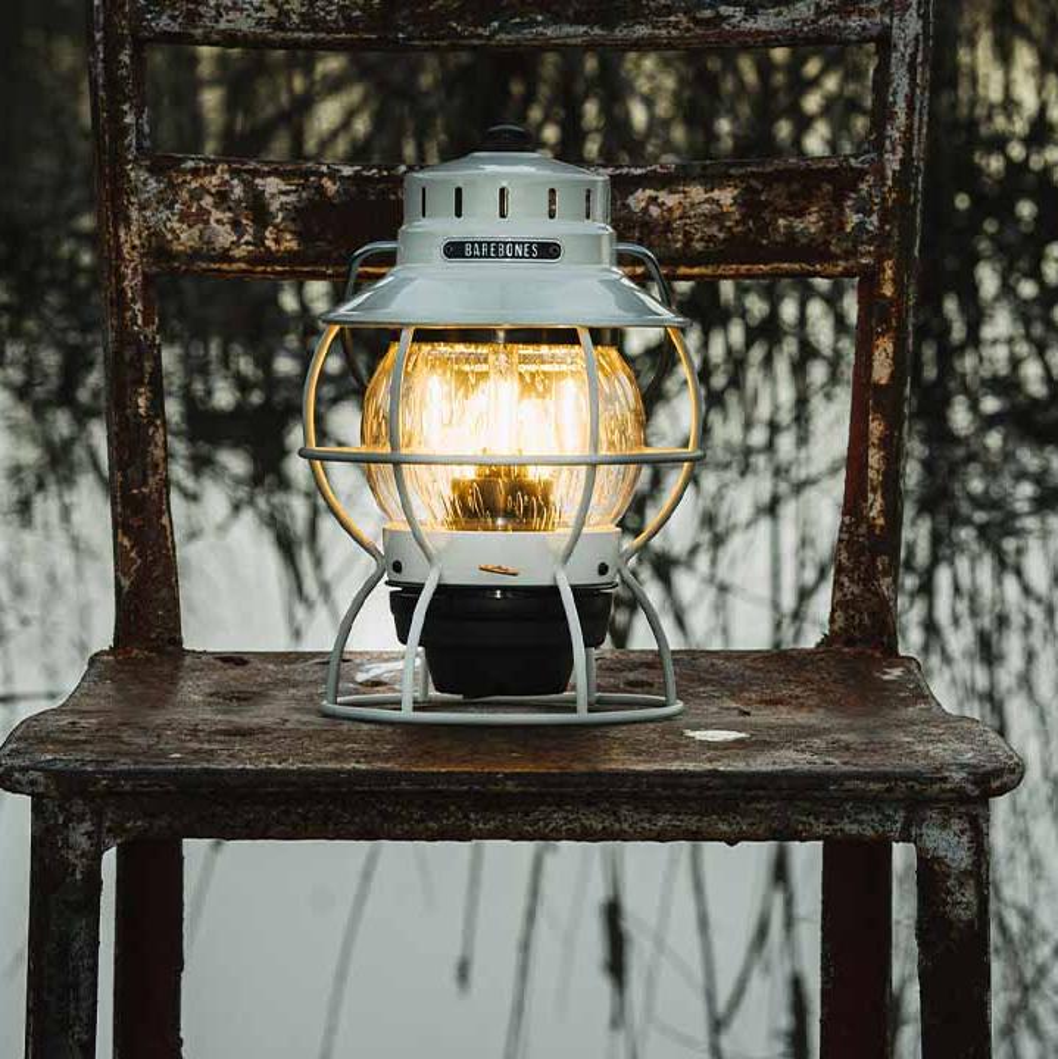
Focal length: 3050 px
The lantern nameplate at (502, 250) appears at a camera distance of 117.9 centimeters.
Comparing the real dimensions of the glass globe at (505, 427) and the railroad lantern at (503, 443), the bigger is the railroad lantern.
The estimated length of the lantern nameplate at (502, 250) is 4.6 centimeters.
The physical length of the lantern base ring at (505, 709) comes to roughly 14.2 centimeters.
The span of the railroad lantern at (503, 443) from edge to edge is 15.4 centimeters.
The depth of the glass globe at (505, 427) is 119.1 centimeters.
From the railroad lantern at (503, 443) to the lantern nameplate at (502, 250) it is 7.5 centimeters.
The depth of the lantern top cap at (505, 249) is 117.9 centimeters.
